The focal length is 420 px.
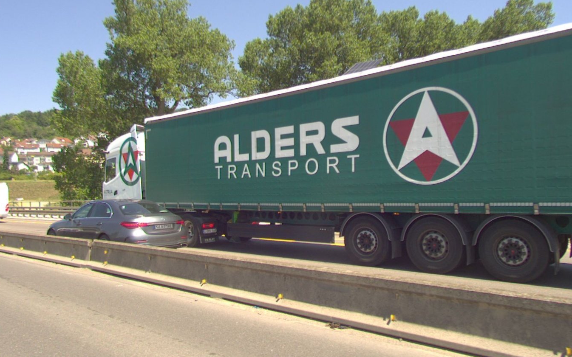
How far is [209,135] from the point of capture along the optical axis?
1174 centimetres

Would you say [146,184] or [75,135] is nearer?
[146,184]

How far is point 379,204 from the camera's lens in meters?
8.46

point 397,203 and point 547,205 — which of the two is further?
point 397,203

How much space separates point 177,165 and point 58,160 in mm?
41983

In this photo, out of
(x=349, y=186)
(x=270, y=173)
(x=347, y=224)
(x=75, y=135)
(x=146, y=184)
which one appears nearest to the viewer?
(x=349, y=186)

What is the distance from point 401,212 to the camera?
7867 millimetres

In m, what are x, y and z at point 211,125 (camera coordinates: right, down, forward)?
(-2.05, -1.41, 11.62)

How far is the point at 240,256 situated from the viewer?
406 inches

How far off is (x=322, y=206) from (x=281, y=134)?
6.65 ft

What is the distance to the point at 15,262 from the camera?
992 centimetres

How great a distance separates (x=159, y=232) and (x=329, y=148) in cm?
402

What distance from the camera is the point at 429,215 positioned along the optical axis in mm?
8276

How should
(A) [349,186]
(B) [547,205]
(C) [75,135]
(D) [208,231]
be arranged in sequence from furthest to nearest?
(C) [75,135] → (D) [208,231] → (A) [349,186] → (B) [547,205]

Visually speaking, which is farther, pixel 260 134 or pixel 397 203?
pixel 260 134

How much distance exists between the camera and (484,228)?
7552 millimetres

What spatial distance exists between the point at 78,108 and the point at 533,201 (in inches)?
1910

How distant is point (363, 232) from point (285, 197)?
2753 millimetres

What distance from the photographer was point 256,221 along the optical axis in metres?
11.4

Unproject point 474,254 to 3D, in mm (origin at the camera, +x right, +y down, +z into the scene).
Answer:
(3243, 1284, 7378)

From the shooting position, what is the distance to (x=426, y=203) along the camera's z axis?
7.88m

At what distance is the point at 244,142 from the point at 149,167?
520cm

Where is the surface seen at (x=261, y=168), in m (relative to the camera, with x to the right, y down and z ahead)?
(-0.60, -0.23, 10.43)
